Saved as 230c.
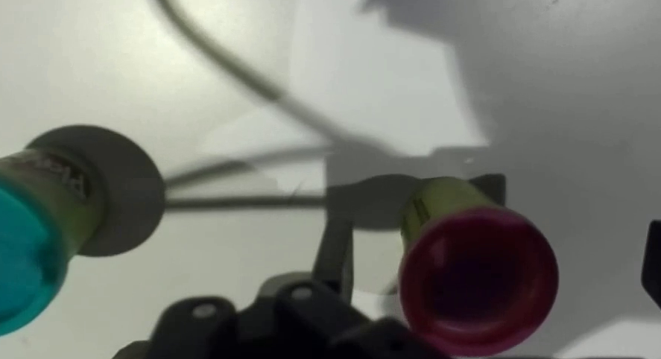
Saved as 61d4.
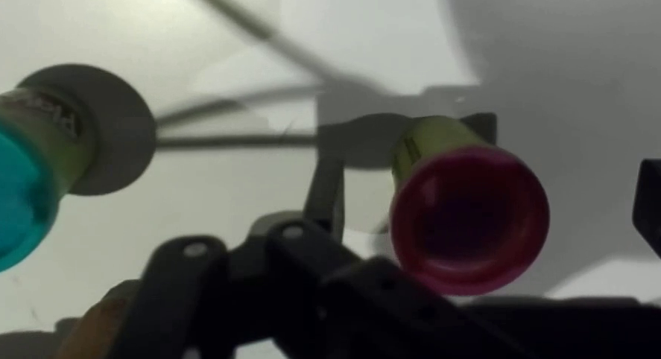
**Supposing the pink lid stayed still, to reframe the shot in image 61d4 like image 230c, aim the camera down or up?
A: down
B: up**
B

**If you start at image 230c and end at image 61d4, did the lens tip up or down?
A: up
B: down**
B

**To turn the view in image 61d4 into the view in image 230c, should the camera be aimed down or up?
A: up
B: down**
A

